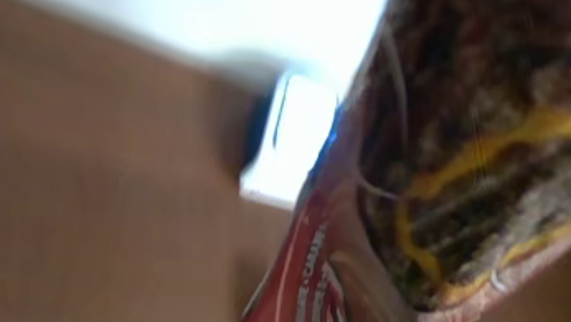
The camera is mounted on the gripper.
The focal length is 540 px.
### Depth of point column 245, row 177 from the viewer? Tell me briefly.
Looks like 590 millimetres.

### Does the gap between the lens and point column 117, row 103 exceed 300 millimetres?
Yes.

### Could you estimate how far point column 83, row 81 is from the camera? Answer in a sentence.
Point column 83, row 81 sits about 568 millimetres away.

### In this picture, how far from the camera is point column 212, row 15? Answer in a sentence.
I'd estimate 565 millimetres.

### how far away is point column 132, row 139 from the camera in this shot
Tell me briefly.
Roughly 574 millimetres.

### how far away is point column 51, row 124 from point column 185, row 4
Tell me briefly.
Roughly 170 millimetres.

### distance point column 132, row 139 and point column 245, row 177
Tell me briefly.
About 119 millimetres.

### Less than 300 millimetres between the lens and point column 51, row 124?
No.

